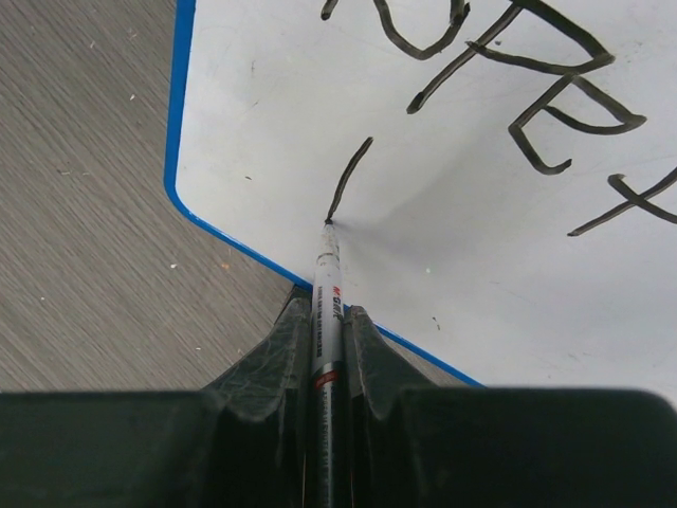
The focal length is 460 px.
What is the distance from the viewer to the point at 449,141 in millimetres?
146

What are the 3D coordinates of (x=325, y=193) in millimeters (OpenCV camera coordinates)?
(-5, -24, 183)

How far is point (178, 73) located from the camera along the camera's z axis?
0.540 ft

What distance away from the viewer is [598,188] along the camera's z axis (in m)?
0.138

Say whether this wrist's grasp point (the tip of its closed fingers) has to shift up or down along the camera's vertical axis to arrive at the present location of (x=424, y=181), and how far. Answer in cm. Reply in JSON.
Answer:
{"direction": "up", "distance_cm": 4.5}

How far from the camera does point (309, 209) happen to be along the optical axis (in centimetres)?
19.3

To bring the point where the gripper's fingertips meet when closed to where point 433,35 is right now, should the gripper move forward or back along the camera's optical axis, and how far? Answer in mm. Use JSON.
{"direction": "back", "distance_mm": 25}

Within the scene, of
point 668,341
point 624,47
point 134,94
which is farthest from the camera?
point 134,94

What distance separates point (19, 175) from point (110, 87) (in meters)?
0.071

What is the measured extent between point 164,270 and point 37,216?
0.077 m

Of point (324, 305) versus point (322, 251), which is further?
point (322, 251)

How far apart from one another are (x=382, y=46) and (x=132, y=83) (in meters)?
0.178

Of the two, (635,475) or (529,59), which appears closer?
(635,475)

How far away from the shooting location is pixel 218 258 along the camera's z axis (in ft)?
0.854

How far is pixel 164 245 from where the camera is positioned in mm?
259

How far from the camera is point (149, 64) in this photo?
0.250 m

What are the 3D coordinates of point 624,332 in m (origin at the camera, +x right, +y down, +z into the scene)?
(0.113, 0.031, 0.178)

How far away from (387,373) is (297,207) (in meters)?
0.118

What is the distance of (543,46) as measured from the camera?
115 mm

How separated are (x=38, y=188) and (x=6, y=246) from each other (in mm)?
38

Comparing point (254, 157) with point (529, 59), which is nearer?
point (529, 59)

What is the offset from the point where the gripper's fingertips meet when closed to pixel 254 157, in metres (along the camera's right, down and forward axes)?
(-0.030, -0.058, 0.033)

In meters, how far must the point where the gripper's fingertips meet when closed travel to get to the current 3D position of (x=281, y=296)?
0.118

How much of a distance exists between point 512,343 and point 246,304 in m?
0.144

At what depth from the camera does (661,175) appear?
0.420 feet

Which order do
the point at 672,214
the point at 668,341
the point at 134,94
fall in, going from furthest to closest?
the point at 134,94
the point at 668,341
the point at 672,214

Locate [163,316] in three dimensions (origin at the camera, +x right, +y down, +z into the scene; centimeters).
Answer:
(-10.1, 3.6, 26.3)
